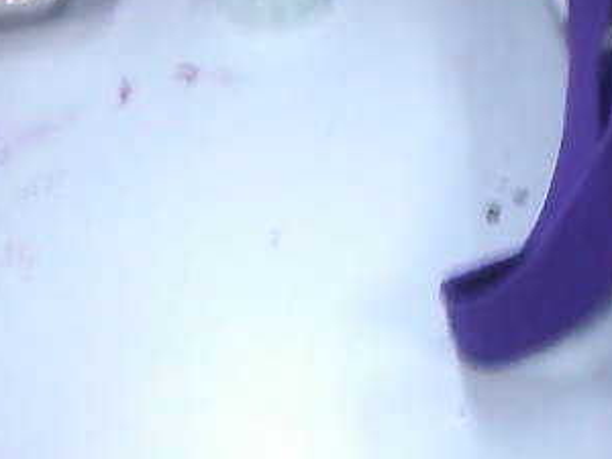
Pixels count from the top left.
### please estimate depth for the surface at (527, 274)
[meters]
0.218 m

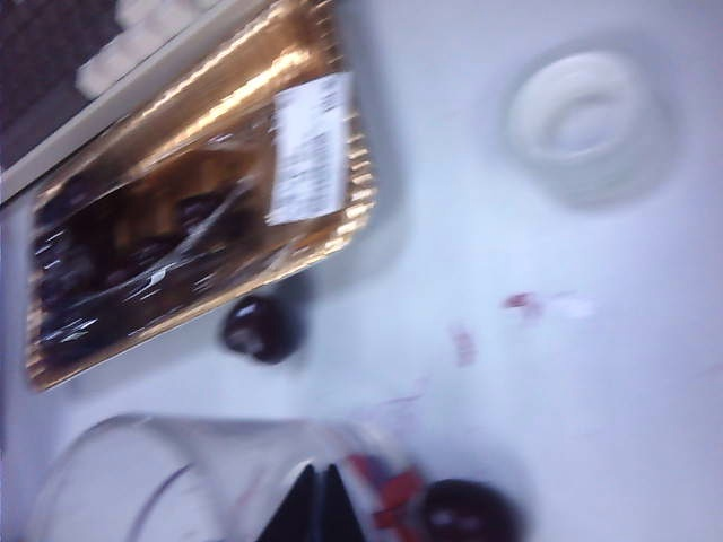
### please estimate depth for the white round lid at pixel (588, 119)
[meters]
0.169 m

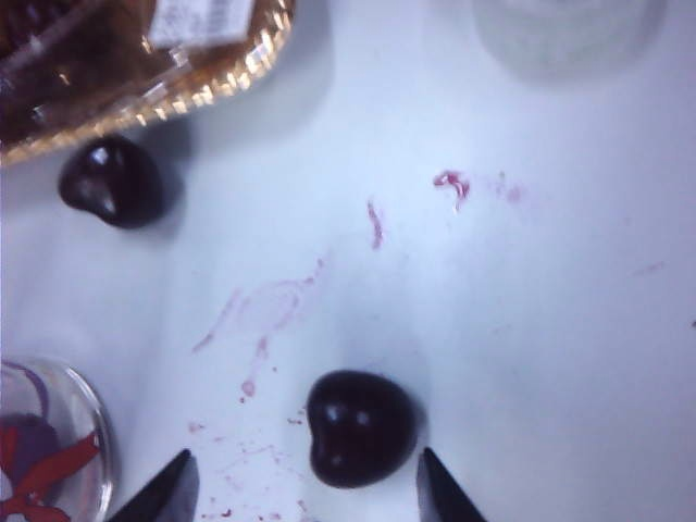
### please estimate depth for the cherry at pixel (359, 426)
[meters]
0.117 m

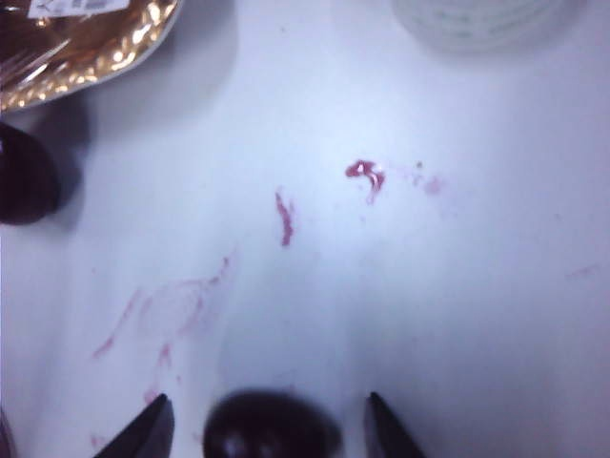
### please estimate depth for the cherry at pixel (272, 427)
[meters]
0.094 m

